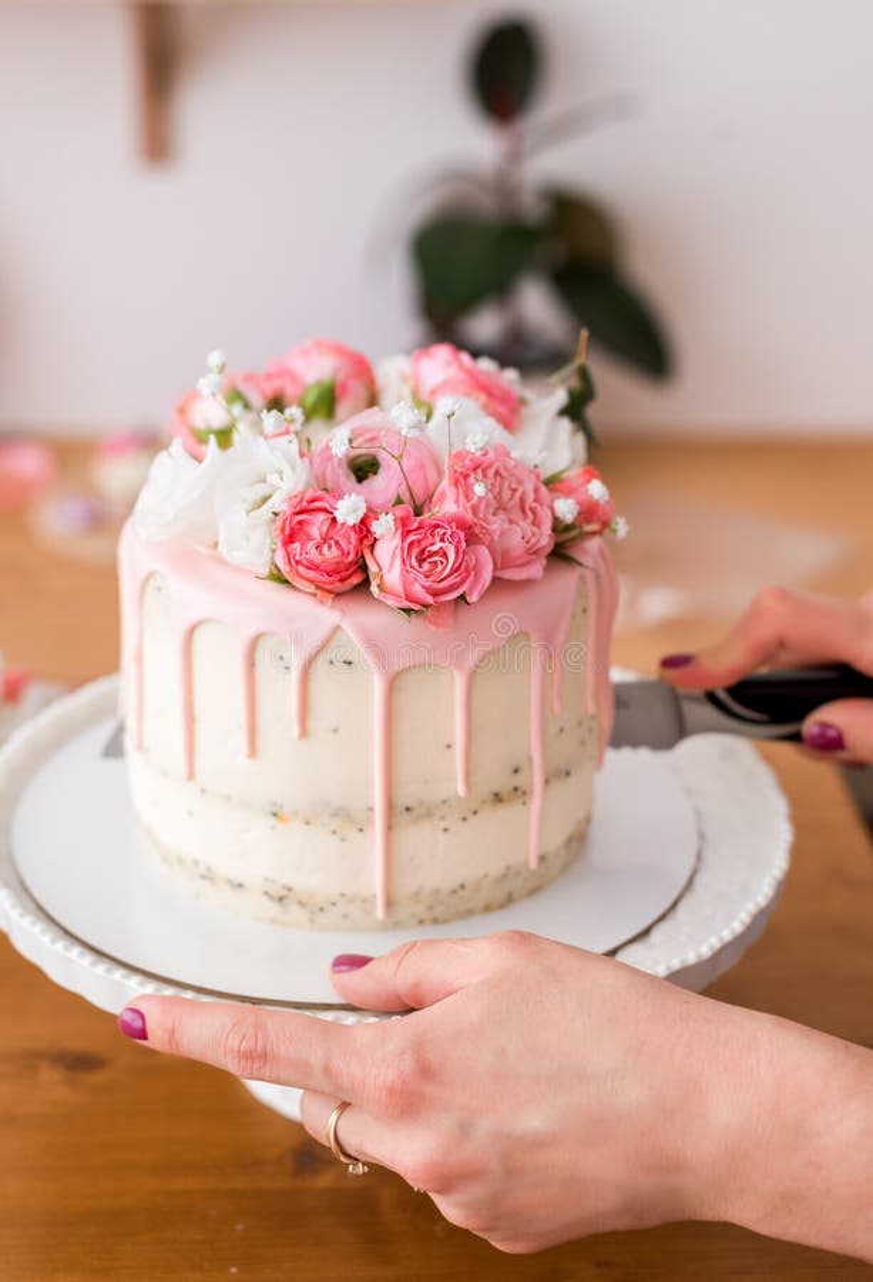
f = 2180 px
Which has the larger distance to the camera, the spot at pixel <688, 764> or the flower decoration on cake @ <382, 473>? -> The spot at pixel <688, 764>
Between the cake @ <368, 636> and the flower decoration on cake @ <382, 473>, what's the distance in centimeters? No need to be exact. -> 5 cm
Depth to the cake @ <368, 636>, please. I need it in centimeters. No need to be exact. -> 69 cm
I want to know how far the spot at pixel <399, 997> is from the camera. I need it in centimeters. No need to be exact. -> 67 cm
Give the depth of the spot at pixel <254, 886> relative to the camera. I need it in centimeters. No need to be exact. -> 74 cm
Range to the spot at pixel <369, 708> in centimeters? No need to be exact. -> 70 cm
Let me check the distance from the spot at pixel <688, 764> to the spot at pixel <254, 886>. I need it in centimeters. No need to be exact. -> 21 cm
